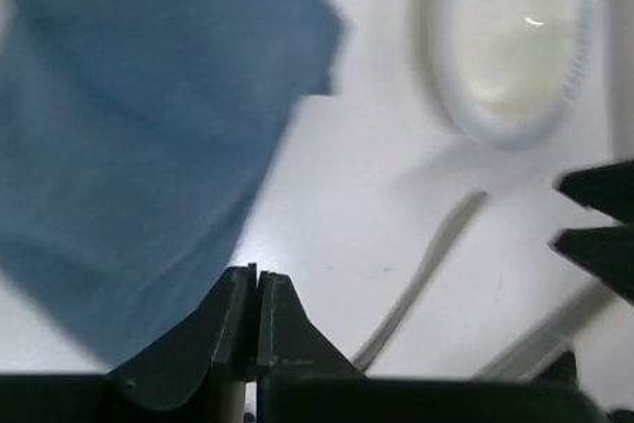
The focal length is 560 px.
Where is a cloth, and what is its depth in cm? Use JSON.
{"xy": [170, 31], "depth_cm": 30.0}
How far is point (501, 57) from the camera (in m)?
0.505
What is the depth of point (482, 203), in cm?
52.8
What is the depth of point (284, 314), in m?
0.110
